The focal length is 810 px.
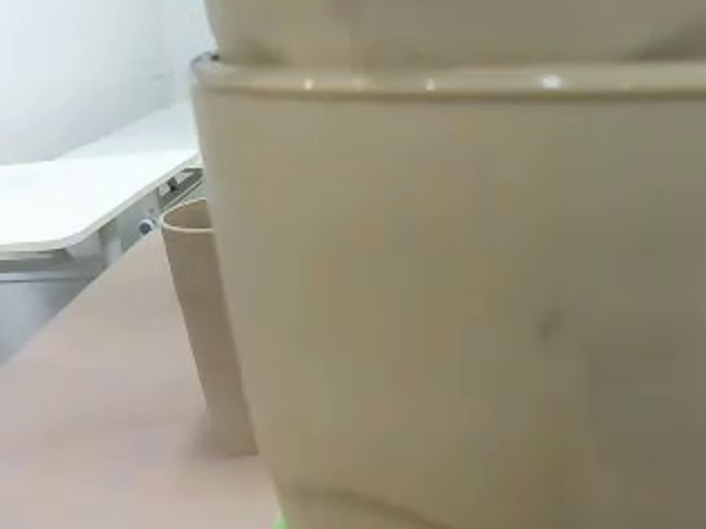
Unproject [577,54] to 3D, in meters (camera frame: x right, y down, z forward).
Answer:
(0.017, -0.016, 0.058)

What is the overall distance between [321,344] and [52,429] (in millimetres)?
570

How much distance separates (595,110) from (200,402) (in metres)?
0.58

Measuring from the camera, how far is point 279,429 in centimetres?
8.7

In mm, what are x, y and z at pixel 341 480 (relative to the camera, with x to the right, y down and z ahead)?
(-1, 22, 83)

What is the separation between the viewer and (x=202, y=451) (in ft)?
1.77

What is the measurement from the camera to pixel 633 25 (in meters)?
0.06

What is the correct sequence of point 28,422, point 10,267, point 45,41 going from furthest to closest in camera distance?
point 45,41
point 10,267
point 28,422

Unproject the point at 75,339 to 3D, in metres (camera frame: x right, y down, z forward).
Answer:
(-0.266, 0.072, 0.746)

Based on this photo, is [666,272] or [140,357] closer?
[666,272]

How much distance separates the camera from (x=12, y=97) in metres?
2.25

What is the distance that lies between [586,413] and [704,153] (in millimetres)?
25

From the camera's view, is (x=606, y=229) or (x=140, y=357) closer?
(x=606, y=229)

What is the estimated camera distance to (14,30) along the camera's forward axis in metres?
2.25

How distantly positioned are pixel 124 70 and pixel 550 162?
319.6cm

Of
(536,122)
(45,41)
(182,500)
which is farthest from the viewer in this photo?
(45,41)

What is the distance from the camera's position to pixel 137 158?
1.62 m

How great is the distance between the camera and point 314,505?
88mm

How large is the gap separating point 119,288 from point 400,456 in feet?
2.72

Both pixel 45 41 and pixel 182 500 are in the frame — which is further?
pixel 45 41

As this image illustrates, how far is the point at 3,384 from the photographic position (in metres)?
0.66

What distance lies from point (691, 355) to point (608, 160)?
20 mm

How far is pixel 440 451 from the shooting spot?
7.4 cm
